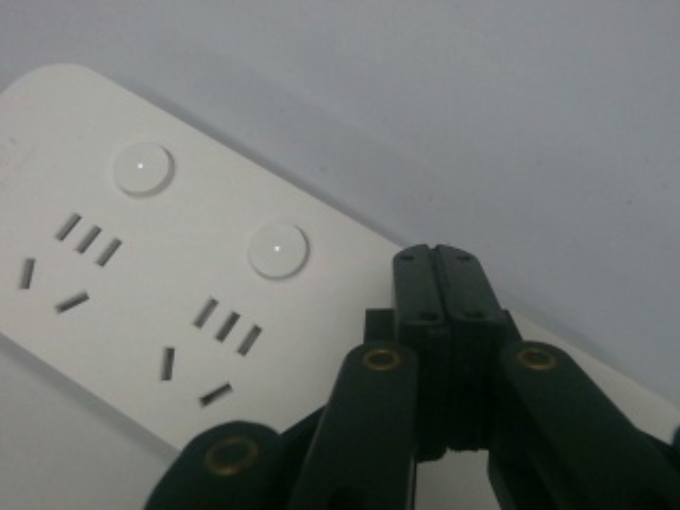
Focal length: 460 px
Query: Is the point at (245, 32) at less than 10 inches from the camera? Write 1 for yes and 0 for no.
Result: 1
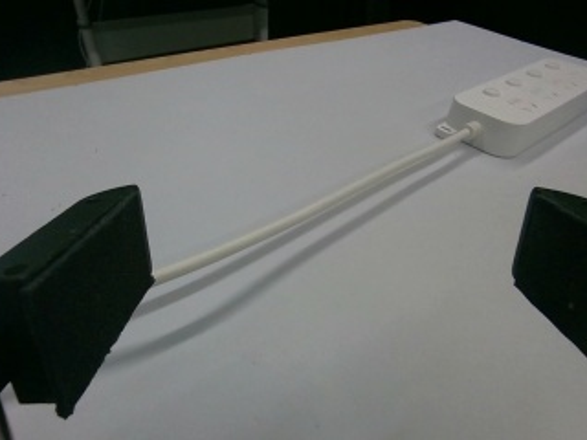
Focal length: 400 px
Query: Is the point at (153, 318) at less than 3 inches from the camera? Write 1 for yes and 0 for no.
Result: 0
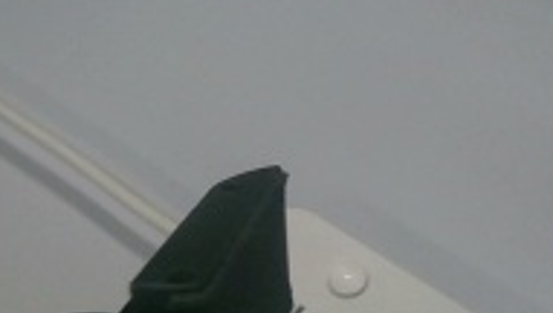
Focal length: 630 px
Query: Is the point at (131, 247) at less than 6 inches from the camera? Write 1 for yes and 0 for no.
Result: 0
